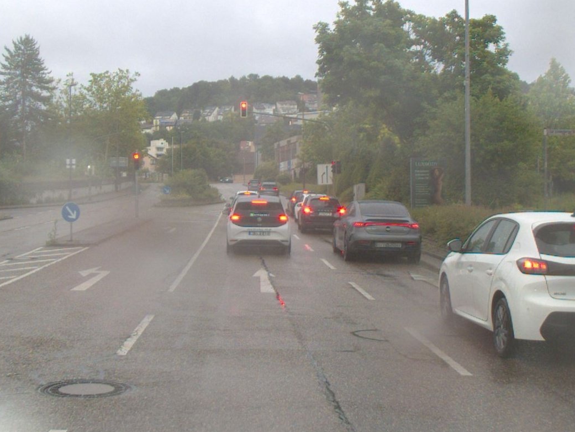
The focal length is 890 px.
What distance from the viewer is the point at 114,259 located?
21936mm

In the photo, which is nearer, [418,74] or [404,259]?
[404,259]

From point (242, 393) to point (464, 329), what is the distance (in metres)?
4.65

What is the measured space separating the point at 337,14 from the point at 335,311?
2961 cm

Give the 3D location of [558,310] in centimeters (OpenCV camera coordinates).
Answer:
(254, 84, 850)

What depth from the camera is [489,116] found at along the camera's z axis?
30.9m

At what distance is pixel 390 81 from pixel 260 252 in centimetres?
1567

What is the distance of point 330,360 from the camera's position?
9.00m

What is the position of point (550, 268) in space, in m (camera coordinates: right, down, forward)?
(2.52, 0.48, 8.65)

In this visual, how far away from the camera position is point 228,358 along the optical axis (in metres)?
8.84

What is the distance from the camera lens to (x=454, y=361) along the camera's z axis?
29.0 ft

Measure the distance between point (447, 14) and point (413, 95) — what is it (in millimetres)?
5298

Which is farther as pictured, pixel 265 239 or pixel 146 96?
pixel 146 96

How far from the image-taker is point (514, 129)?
101 feet

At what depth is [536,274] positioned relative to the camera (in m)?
8.75

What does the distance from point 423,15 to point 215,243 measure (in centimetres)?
1761

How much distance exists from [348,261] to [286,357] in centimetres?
1343

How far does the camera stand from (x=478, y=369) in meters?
8.59

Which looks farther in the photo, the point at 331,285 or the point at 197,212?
the point at 197,212

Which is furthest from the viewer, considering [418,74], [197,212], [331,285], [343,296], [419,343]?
[197,212]

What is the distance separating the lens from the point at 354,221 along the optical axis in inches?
873

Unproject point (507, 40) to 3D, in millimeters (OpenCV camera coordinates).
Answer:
(9824, -7471, 40093)

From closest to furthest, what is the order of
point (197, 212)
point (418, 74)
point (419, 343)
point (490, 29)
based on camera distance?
point (419, 343) → point (418, 74) → point (490, 29) → point (197, 212)
